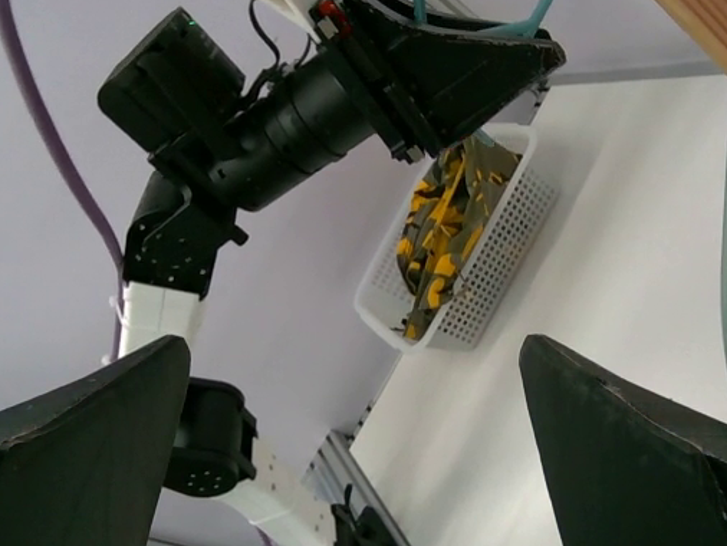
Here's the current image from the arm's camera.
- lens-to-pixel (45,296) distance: 805 mm
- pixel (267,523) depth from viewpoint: 609 mm
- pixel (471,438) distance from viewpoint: 736 mm
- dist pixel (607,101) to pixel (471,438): 511 mm
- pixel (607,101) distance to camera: 797 mm
